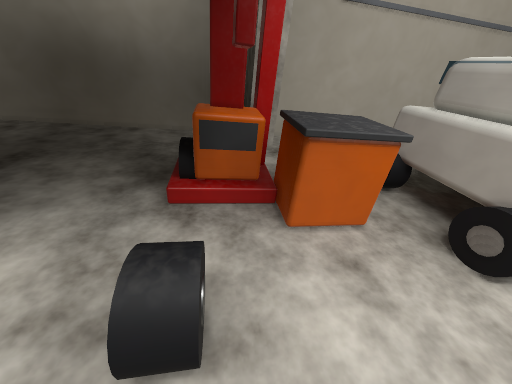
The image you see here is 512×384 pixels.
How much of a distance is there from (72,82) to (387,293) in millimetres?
3521

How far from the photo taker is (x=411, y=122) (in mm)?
1665

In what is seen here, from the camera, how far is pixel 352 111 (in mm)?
3151

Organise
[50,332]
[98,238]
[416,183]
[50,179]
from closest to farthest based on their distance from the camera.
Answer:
[50,332] < [98,238] < [50,179] < [416,183]

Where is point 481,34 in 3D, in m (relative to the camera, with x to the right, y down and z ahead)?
(3.029, -2.116, 2.886)

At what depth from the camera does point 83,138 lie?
227.4cm

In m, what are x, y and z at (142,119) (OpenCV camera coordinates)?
(-1.460, -0.933, 2.764)

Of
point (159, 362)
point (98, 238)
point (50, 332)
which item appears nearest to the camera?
point (159, 362)

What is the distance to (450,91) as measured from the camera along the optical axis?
1.521 metres

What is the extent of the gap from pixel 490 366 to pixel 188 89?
3.173 meters

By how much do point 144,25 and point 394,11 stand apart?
9.538 ft

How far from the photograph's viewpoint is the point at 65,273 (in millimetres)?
918

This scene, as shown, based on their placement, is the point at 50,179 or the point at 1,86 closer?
the point at 50,179

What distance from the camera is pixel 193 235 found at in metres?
1.194

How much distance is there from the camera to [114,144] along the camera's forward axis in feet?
7.282

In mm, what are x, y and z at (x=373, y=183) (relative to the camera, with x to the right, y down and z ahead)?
(683, -49, 1249)

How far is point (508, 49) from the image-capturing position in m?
3.047

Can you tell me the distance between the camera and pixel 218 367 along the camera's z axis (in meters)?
0.690

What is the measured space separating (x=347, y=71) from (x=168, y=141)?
2.477m

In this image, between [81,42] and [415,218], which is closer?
[415,218]

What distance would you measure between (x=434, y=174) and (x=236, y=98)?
1464 millimetres

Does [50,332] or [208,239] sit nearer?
[50,332]

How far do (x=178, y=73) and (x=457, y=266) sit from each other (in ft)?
10.083
